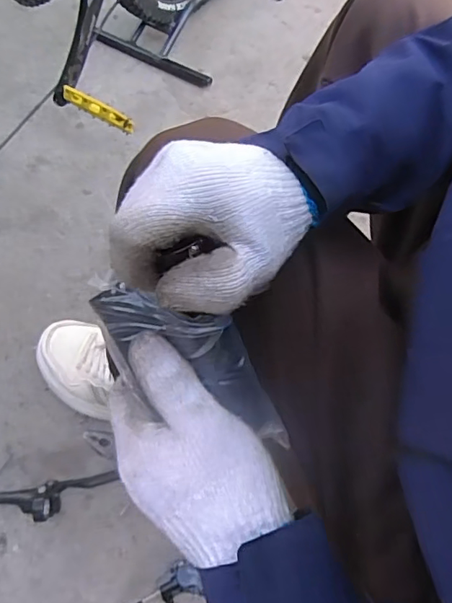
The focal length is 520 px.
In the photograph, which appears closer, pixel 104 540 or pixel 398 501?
pixel 398 501

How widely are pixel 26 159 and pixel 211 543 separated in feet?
2.735

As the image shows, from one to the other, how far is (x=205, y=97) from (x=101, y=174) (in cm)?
28.3

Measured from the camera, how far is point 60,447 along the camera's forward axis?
0.796 meters

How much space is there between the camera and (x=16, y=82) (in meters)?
1.013

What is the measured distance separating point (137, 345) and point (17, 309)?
1.973 ft

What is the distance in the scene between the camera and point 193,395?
31.7 cm

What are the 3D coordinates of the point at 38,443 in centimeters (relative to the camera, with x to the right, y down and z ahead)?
(-27.1, 18.7, 79.4)

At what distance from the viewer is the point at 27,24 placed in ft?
3.478

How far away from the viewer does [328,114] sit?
323 mm

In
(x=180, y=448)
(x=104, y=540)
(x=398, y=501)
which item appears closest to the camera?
(x=180, y=448)

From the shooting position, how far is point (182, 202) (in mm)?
267

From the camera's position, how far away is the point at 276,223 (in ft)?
0.968

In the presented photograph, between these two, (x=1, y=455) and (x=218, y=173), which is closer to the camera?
(x=218, y=173)

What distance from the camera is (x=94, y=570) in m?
0.757

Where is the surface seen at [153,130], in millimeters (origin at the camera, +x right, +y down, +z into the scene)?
(-147, -344, 966)

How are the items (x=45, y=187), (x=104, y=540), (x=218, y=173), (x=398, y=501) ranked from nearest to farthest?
(x=218, y=173)
(x=398, y=501)
(x=104, y=540)
(x=45, y=187)

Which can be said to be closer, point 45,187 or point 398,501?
point 398,501

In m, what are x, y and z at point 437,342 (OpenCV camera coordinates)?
(0.096, 0.014, 0.253)

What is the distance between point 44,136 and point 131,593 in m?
0.750

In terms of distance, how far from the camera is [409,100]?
0.321 m

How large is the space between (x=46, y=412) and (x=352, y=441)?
57.3 centimetres

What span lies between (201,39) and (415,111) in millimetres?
893
